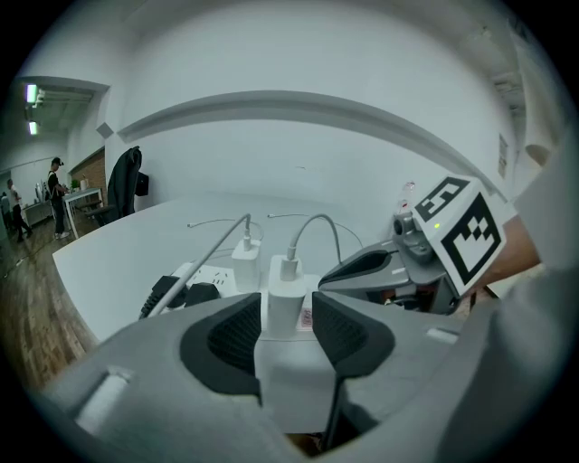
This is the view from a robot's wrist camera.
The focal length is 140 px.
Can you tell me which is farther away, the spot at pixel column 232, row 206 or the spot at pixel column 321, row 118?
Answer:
spot at pixel column 321, row 118
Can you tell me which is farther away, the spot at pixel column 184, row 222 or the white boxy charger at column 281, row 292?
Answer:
spot at pixel column 184, row 222
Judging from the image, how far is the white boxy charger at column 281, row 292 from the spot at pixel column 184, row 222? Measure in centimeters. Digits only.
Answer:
45.5
